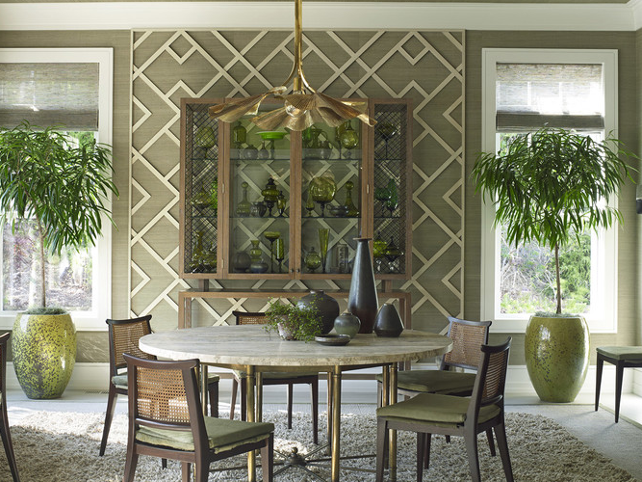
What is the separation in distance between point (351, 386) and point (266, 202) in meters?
1.58

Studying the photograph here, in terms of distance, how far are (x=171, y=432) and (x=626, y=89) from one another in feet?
15.7

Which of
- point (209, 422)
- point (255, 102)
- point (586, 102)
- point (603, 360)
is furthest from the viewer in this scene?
point (586, 102)

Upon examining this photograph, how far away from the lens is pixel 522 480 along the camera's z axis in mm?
3750

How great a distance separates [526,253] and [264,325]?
2813 mm

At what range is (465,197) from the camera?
6.04 metres

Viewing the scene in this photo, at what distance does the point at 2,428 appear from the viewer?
11.5 feet

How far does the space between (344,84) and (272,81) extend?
57 cm

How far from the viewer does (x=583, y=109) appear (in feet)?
20.0

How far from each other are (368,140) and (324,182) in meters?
0.45

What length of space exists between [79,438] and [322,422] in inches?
58.9

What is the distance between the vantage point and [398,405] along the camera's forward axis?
348 cm

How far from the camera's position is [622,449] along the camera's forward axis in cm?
441

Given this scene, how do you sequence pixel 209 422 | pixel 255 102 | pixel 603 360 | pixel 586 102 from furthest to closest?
1. pixel 586 102
2. pixel 603 360
3. pixel 255 102
4. pixel 209 422

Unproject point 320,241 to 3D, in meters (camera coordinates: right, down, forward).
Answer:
(-0.01, 0.00, 5.68)

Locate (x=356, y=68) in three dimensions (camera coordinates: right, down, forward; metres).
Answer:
(0.28, -1.37, 6.01)

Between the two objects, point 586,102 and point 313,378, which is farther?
point 586,102

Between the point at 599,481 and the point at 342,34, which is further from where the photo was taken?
the point at 342,34

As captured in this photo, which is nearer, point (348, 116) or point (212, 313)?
point (348, 116)

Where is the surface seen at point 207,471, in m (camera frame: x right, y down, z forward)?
(-0.42, 0.85, 2.81)

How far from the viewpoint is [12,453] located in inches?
136

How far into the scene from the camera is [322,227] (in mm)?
5679

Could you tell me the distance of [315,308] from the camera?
3667 millimetres
